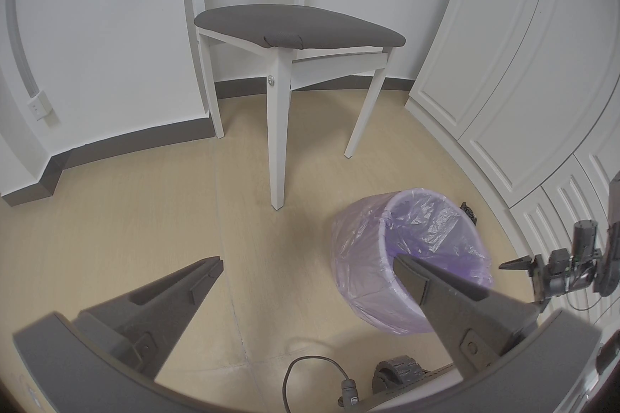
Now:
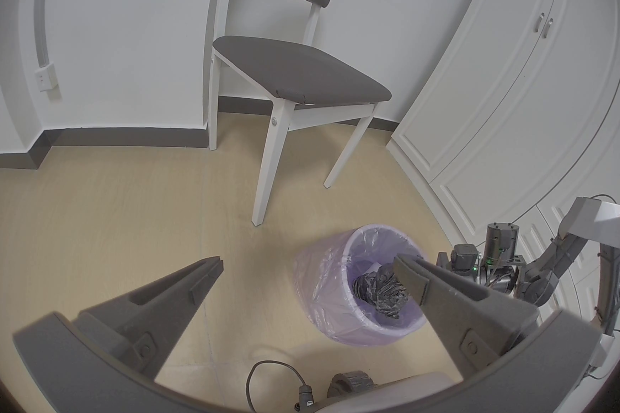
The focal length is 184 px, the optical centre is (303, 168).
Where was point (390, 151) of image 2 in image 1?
[410, 111]
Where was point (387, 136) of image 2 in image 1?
[404, 95]
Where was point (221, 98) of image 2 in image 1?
[220, 83]
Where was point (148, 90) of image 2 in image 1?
[141, 89]
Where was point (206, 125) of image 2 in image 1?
[208, 112]
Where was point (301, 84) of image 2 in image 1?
[295, 28]
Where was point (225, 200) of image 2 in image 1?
[240, 187]
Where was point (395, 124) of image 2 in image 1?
[411, 82]
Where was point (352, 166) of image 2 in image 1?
[372, 131]
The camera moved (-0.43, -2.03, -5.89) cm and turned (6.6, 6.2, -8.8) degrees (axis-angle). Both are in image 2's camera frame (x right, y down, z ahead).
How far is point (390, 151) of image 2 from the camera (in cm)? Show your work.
In image 1: (410, 111)
Lens distortion: too large to triangulate
Depth: about 113.1 cm
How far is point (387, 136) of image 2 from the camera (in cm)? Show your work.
In image 1: (404, 95)
Lens distortion: too large to triangulate
Depth: about 130.1 cm
